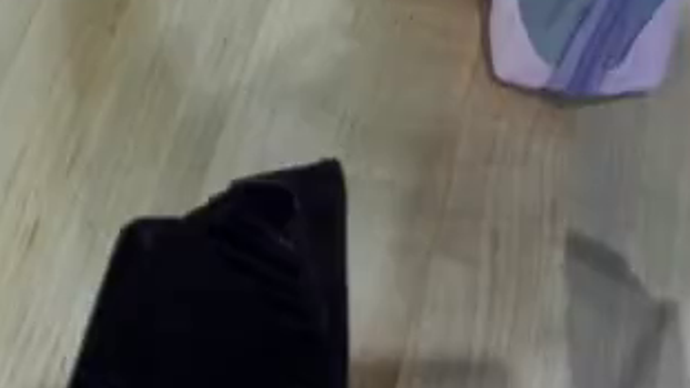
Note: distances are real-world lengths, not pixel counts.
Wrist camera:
| d(point column 435, row 384, point column 167, row 149) | 5 inches. |
| distance camera to point column 116, row 178 | 12 inches. |
| point column 384, row 143 observed depth | 13 inches. |
| point column 34, row 69 depth estimate | 13 inches. |
| depth of point column 167, row 149 | 13 inches. |
| depth to point column 435, row 384 | 12 inches. |
| sensor-to-point column 231, row 58 distance | 13 inches. |
| point column 138, row 140 camera depth | 13 inches. |
